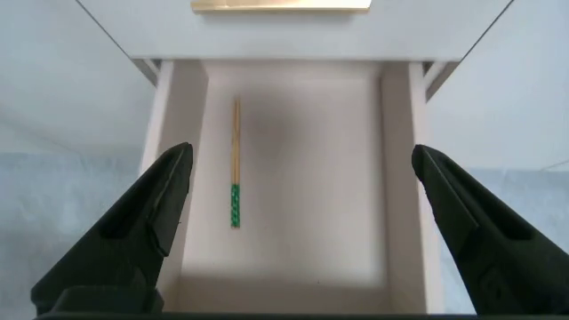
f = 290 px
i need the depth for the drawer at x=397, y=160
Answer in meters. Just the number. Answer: 0.414
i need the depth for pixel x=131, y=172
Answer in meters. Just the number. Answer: 0.891
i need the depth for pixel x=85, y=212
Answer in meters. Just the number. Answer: 0.873
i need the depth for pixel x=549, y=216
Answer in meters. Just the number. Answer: 0.792
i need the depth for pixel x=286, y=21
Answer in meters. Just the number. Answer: 0.305
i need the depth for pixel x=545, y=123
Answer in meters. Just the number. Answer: 0.528
